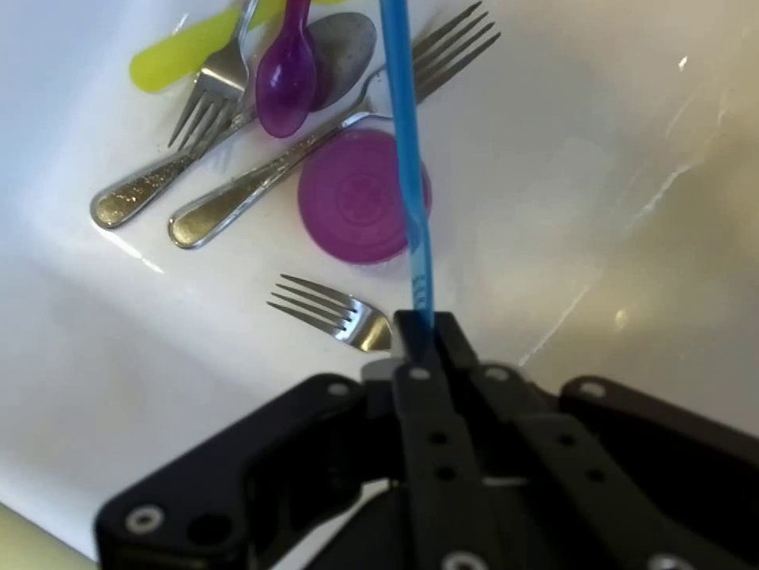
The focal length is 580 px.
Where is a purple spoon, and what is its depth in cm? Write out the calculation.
Position in the image: (286, 84)
Edge pixels: (256, 70), (316, 67)
Span in the image = sqrt((316 - 256)**2 + (70 - 67)**2) = 60 px
Real span ~ 3.3 cm
Distance = focal length * real span / span in the image = 580 * 3.3 / 60 = 31.9 cm
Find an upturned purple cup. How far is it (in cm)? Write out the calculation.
Position in the image: (347, 198)
Edge pixels: (342, 131), (357, 264)
Span in the image = sqrt((357 - 342)**2 + (264 - 131)**2) = 134 px
Real span ~ 5.9 cm
Distance = focal length * real span / span in the image = 580 * 5.9 / 134 = 25.5 cm
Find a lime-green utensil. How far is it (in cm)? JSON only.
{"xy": [170, 64], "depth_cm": 33.0}
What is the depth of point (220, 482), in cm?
9.3
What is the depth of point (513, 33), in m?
0.320
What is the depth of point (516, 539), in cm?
8.4
